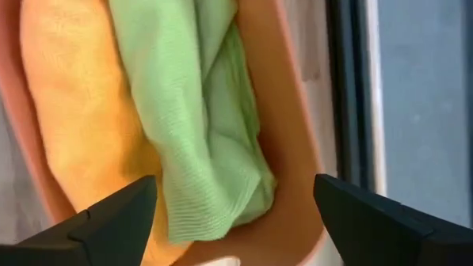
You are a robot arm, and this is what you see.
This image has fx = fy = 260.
(1) What planar move lines the claw up with the green towel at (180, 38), no forward motion?
Solution: The in-plane displacement between the gripper axis and the green towel amounts to 2.9 cm to the left and 5.9 cm up.
(2) What's the forward offset of the green towel from the fingertips along the tool axis?
Solution: The approach-axis offset between the TCP and the green towel is 3.8 cm.
